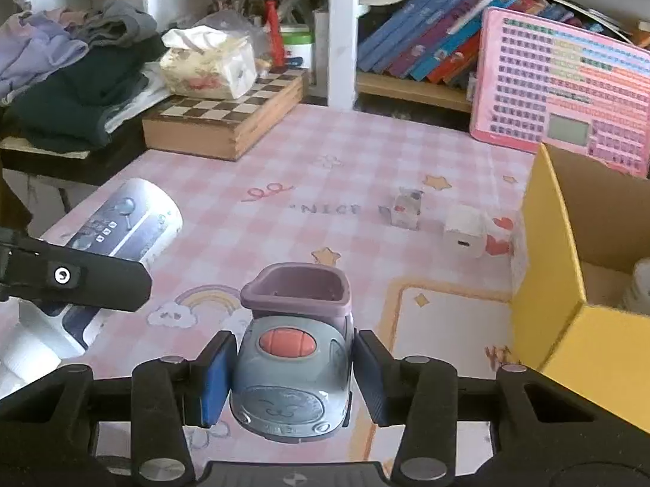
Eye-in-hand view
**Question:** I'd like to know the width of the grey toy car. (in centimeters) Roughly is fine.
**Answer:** 3

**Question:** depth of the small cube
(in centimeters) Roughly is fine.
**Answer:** 44

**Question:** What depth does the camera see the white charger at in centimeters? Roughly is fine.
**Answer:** 40

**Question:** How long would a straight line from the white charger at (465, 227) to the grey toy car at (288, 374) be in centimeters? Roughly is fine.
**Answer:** 33

